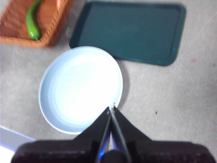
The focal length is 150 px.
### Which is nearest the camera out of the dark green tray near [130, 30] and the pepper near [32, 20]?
the dark green tray

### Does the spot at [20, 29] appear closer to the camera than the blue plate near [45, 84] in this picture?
no

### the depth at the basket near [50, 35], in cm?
37.0 cm

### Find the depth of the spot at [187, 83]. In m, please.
0.307 m

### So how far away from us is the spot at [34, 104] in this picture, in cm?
38.4 cm

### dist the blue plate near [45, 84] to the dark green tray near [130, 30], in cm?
24.5 cm

